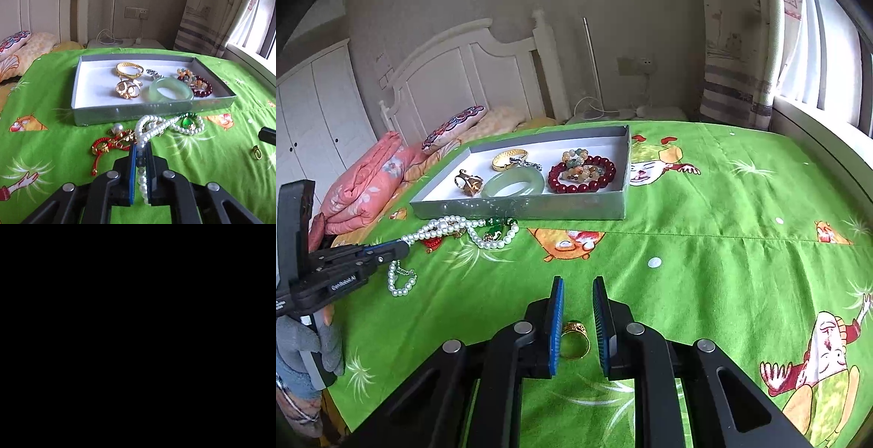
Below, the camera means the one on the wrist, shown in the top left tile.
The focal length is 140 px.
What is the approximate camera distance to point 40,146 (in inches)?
5.78

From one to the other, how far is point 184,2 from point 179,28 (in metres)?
0.32

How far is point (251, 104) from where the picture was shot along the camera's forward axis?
0.895 ft

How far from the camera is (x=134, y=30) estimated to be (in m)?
0.94

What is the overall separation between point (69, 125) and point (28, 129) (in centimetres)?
6.6

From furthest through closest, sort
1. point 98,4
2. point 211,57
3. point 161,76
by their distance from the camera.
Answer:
point 98,4
point 211,57
point 161,76

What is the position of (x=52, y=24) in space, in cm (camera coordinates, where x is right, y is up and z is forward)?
(-59.1, 59.8, 71.7)

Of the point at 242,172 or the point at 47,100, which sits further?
the point at 47,100

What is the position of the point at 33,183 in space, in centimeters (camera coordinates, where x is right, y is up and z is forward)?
(-11.7, -8.0, 11.4)

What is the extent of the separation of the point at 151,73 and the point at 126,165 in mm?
221

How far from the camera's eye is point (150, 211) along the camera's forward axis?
0.12 m

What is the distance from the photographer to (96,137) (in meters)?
0.17

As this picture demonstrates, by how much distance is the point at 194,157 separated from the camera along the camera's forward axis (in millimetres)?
166

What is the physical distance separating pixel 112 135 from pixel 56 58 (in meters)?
0.30

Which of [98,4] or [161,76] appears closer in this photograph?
[161,76]

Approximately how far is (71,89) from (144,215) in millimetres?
222

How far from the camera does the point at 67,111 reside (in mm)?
196

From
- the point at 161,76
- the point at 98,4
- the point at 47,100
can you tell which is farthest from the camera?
the point at 98,4

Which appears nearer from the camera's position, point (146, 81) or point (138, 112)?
point (138, 112)

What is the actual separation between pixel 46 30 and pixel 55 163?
40.17 inches

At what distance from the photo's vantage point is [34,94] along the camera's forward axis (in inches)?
8.47

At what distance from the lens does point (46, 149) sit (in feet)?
0.48

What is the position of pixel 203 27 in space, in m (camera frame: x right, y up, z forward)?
(0.386, 0.502, 0.684)
